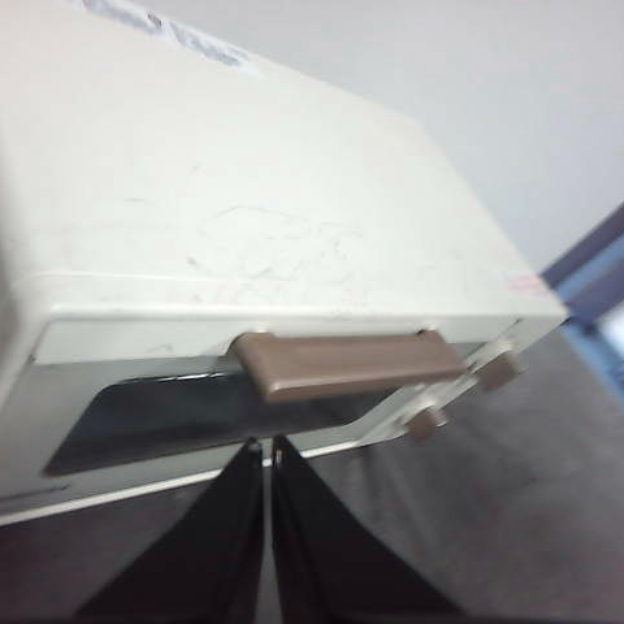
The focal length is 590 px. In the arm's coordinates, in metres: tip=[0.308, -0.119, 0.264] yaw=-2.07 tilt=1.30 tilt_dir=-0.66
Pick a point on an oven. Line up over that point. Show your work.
Oven: at (180, 196)
Where the gripper would land: (202, 508)
Error right in the picture ≈ -0.027 m
Error up in the picture ≈ 0.123 m
Picture right, in the arm's axes = (cos(yaw), sin(yaw)) = (cos(-2.07), sin(-2.07)) = (-0.479, -0.878)
Picture up, in the arm's axes = (-sin(yaw), cos(yaw)) = (0.878, -0.479)
Move = error right × picture right + error up × picture up = -0.027 × (-0.479, -0.878) + 0.123 × (0.878, -0.479) = (0.121, -0.035) m
Goal = tip + move = (0.308, -0.119) + (0.121, -0.035) = (0.429, -0.154) m
Distance to move = √(0.121² + (-0.035)²) = 0.126 m
Lined up to begin with (within 0.02 m)? 0.126 ≥ 0.02, so no
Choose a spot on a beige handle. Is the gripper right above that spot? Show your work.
Beige handle: at (345, 364)
Where the gripper would land: (202, 508)
Error right in the picture ≈ 0.062 m
Error up in the picture ≈ 0.092 m
Picture right, in the arm's axes = (cos(yaw), sin(yaw)) = (cos(-2.07), sin(-2.07)) = (-0.479, -0.878)
Picture up, in the arm's axes = (-sin(yaw), cos(yaw)) = (0.878, -0.479)
Move = error right × picture right + error up × picture up = 0.062 × (-0.479, -0.878) + 0.092 × (0.878, -0.479) = (0.051, -0.099) m
Goal = tip + move = (0.308, -0.119) + (0.051, -0.099) = (0.359, -0.218) m
Distance to move = √(0.051² + (-0.099)²) = 0.111 m
Lined up (within 0.02 m)? 0.111 ≥ 0.02, so no
